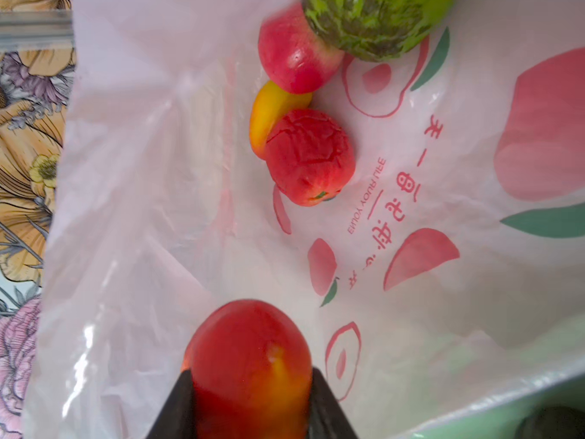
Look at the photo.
For the bumpy green fruit near column 381, row 5 and the orange-red fruit near column 250, row 362, which is farther from the camera?
bumpy green fruit
What depth would a depth sensor at the camera report for the point at column 24, row 329? In cm, please. Leave out the unit.
44.8
Please report the distance between the lens and the point at column 565, row 187. In cm, please. Leave out the unit.
13.1
Which is nearest the camera out of the point at column 327, row 13 and the point at column 505, row 412?
point at column 327, row 13
